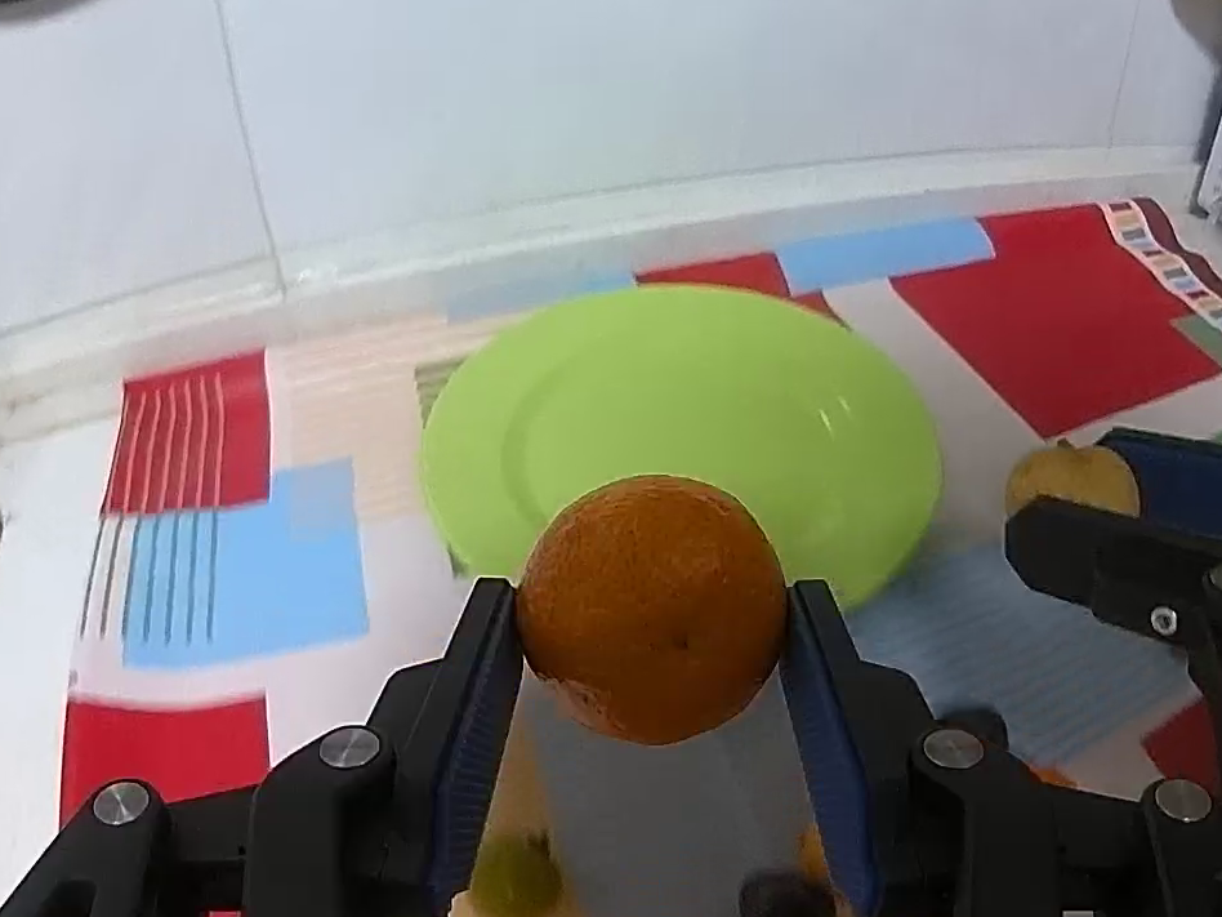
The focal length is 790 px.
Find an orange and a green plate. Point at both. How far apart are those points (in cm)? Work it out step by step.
Orange: at (651, 610), depth ≈ 10.0 cm
Green plate: at (659, 412), depth ≈ 36.5 cm
Gap across the image ≈ 2.2 cm
Depth gap = 36.5 - 10.0 = 26.5 cm
Total distance = √(gap across the image² + depth gap²) = √(2.2² + 26.5²) = 26.6 cm
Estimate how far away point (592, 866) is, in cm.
20.9
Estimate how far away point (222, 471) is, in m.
0.335
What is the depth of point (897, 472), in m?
0.319
